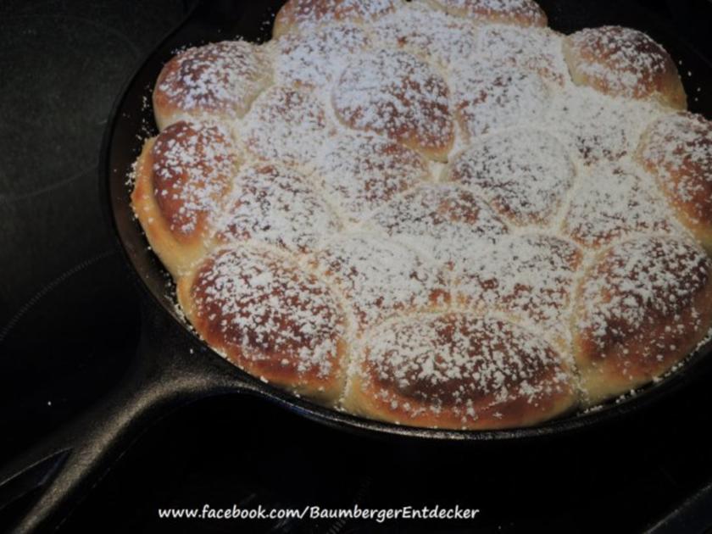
Comparing the golden brown bun at [458, 374] with the spot at [296, 125], the object at greater depth is the spot at [296, 125].
By my estimate, the spot at [343, 276] is 46.0 centimetres from the camera.
Looking through the camera, the spot at [510, 173] is about 49.7 centimetres away.
The camera depth at the spot at [227, 323] is 44.2 centimetres.
